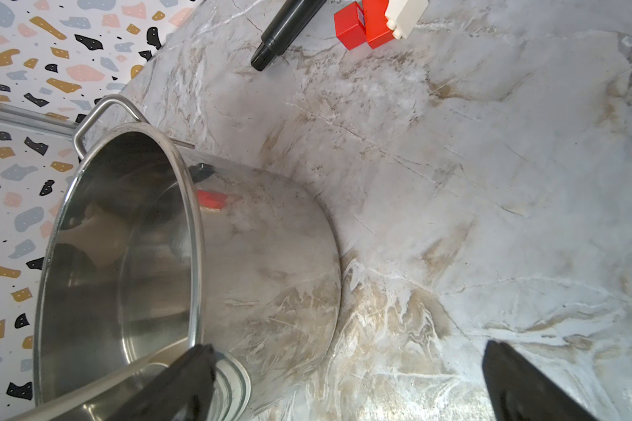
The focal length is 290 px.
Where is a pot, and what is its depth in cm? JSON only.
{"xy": [192, 250], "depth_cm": 16.2}
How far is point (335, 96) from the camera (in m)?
0.337
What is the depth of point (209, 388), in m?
0.093
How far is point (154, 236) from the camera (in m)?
0.333
